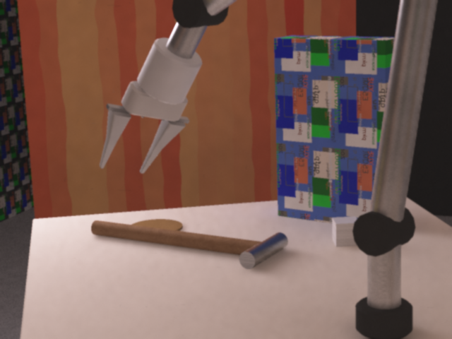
Operator: I want to know how far the hammer at pixel x=196, y=241 is from the camera. Give it in m.
Robot: roughly 1.48 m
Operator: Which of these two is further from the camera: the cube at pixel x=343, y=231, the spot at x=398, y=176?
Robot: the cube at pixel x=343, y=231
Operator: Does the spot at x=266, y=198 lie farther from the camera than the box at pixel x=328, y=123?
Robot: yes
Operator: What's the depth of the spot at x=357, y=222 in this frame? Give it in m.
Robot: roughly 1.11 m
